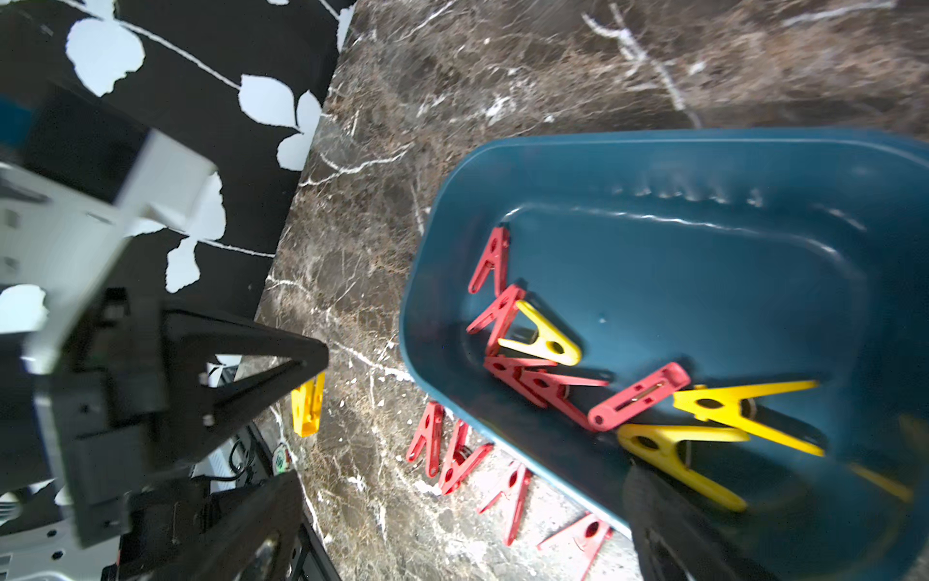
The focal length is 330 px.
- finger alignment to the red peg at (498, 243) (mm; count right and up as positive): (+29, +8)
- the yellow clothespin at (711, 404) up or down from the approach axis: down
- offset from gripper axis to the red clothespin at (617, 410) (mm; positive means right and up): (+86, -44)
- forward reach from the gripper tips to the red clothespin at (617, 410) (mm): 74
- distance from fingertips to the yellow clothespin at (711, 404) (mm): 148
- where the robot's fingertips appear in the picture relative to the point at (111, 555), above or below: above
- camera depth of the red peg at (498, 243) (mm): 262
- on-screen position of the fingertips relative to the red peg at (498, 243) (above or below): below
